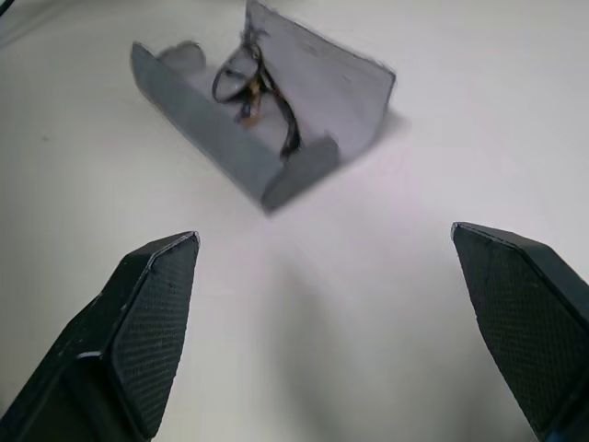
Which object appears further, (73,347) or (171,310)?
(171,310)

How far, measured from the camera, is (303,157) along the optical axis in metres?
0.203

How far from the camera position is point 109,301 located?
0.205 feet

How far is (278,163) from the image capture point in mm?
188

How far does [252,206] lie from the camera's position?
210mm

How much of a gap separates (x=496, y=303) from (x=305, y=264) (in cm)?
11.0

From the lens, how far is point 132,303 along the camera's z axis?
6.2 cm

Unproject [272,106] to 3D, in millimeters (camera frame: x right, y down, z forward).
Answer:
(-13, -84, 270)

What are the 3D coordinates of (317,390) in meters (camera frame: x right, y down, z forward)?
(0.011, 0.068, 0.144)

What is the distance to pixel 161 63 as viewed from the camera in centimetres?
23.7

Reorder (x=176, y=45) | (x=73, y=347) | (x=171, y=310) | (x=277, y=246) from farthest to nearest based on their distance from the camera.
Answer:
(x=176, y=45) → (x=277, y=246) → (x=171, y=310) → (x=73, y=347)

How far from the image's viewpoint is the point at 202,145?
0.712 feet

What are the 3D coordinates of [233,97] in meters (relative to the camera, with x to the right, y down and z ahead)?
(-0.043, -0.093, 0.275)

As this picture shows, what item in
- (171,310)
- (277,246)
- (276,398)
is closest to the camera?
(171,310)

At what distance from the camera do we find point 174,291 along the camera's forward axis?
81 mm

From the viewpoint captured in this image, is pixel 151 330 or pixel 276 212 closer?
pixel 151 330

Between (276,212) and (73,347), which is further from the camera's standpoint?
(276,212)

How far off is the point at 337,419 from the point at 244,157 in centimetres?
13.1

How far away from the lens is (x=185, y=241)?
0.297ft

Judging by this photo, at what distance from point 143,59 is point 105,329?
0.238 m

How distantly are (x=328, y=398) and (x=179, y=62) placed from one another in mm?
274

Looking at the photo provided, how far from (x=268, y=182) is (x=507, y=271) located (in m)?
0.132

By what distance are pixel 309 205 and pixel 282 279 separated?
2.06 inches
